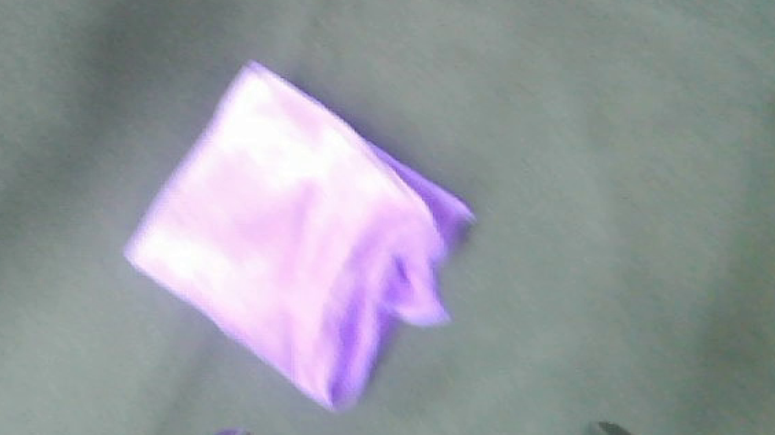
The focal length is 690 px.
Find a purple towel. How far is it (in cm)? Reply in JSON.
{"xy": [294, 287], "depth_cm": 40.6}
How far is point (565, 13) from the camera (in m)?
0.414
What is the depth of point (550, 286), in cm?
39.8
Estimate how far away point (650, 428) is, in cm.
38.1
